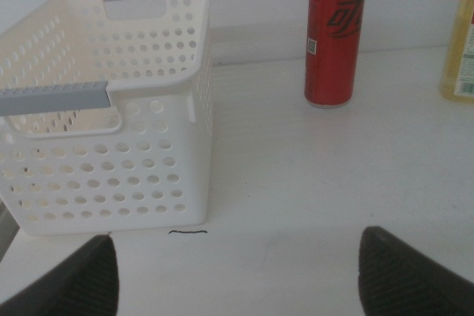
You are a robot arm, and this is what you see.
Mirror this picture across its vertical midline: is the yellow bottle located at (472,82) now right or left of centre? left
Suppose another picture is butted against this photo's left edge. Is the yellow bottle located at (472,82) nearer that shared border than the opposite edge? no
